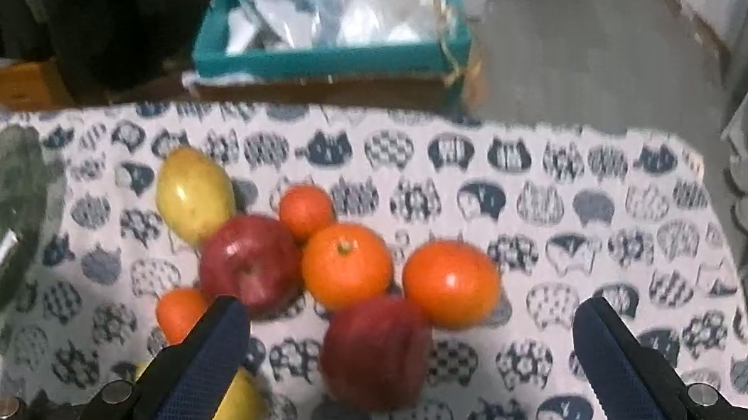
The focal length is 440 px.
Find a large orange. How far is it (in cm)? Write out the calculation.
Pixel: (449, 278)
Edges: (419, 248), (485, 317)
Apparent size = sqrt((485 - 419)^2 + (317 - 248)^2) = 95 px
Real size ≈ 6.2 cm
Depth = focal length * real size / apparent size = 440 * 6.2 / 95 = 28.7 cm
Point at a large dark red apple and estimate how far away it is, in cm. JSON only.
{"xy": [252, 259], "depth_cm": 26.0}
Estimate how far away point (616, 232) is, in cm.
34.5
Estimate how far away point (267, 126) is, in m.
0.374
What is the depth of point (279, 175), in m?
0.361
